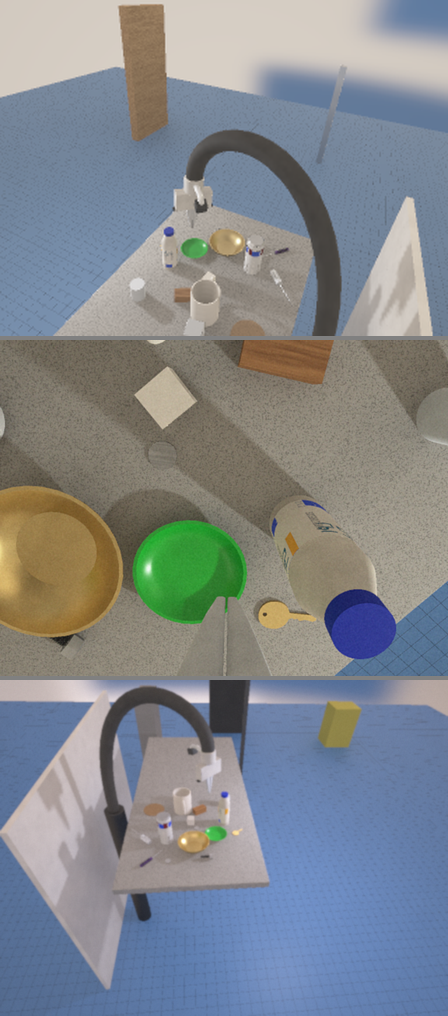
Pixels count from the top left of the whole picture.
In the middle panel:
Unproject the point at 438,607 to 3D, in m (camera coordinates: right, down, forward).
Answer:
(0.736, 0.342, 1.332)

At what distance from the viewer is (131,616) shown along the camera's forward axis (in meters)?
0.351

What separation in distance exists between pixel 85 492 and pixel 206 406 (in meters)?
0.121

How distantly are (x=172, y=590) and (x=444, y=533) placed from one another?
239mm

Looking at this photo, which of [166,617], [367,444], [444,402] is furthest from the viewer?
[166,617]

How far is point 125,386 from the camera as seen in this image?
0.964 feet

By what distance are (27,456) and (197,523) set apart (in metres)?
0.145

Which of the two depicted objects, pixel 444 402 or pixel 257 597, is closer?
pixel 444 402

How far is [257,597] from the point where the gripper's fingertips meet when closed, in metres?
0.203

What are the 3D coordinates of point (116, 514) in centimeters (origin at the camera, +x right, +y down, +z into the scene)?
(-8.9, 0.5, 32.3)

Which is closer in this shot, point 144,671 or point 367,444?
point 367,444

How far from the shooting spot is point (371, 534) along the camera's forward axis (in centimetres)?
33.2

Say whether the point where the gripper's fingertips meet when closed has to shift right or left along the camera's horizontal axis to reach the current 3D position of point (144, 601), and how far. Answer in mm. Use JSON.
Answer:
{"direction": "left", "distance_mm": 68}

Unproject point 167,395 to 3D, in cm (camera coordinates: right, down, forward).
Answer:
(-3.9, -7.7, 26.7)

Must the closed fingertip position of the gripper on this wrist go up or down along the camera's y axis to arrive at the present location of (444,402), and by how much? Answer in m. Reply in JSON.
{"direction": "up", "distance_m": 0.111}

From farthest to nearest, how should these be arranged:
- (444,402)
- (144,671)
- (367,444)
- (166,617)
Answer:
(144,671) > (166,617) > (367,444) > (444,402)

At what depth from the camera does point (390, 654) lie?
1384 millimetres

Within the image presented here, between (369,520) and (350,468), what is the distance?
4.9 cm

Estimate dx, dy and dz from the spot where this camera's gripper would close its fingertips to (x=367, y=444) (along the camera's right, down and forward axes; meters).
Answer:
(0.113, -0.088, 0.158)

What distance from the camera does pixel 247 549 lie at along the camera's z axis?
334 mm

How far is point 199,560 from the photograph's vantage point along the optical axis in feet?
1.088

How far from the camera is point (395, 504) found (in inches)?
12.77

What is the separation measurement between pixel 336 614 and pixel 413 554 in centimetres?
19.4

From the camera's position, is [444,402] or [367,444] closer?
[444,402]

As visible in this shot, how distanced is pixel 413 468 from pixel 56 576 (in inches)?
12.26

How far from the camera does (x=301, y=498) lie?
31.1cm

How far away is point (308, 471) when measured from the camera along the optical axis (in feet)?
1.033
